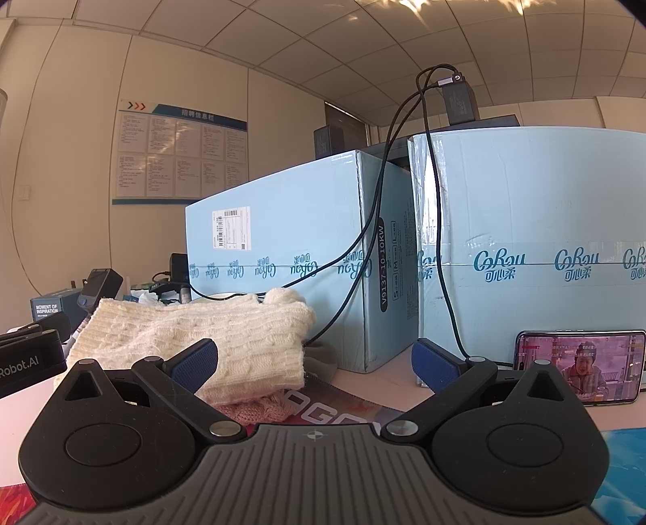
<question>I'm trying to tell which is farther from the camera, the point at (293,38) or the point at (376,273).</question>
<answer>the point at (293,38)</answer>
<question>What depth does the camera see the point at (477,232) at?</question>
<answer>~266 mm</answer>
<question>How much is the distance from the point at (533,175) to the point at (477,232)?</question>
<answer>~87 mm</answer>
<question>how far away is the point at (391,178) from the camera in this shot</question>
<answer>~397 mm</answer>
